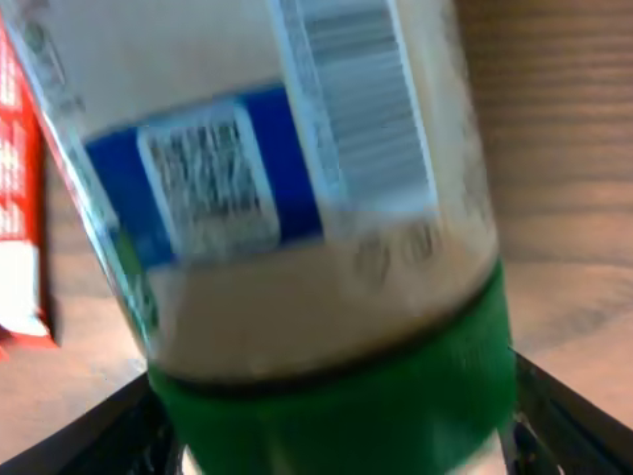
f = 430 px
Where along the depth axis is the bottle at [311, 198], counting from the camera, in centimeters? 4.6 cm.
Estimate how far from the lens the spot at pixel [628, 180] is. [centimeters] 11.3 cm.
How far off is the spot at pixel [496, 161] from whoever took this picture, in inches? 4.4 in.
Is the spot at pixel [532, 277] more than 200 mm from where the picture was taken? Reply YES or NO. NO.
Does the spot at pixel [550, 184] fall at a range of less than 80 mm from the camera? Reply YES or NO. NO.
